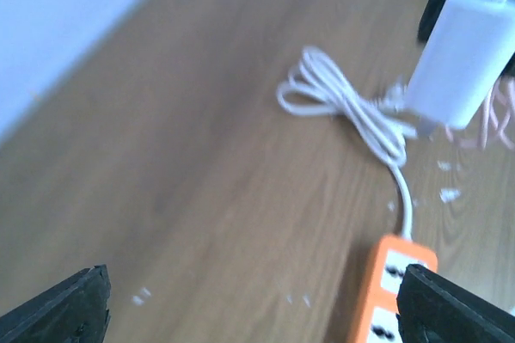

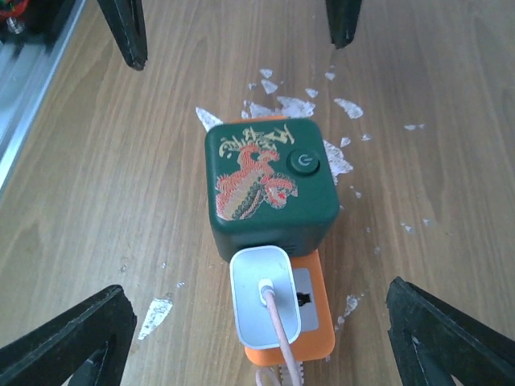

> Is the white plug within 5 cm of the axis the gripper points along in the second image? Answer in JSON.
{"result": true}
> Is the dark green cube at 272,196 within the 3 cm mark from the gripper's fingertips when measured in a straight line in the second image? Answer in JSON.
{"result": false}
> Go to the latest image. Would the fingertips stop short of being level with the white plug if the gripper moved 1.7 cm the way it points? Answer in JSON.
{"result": true}
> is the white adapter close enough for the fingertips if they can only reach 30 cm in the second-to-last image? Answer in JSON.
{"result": true}
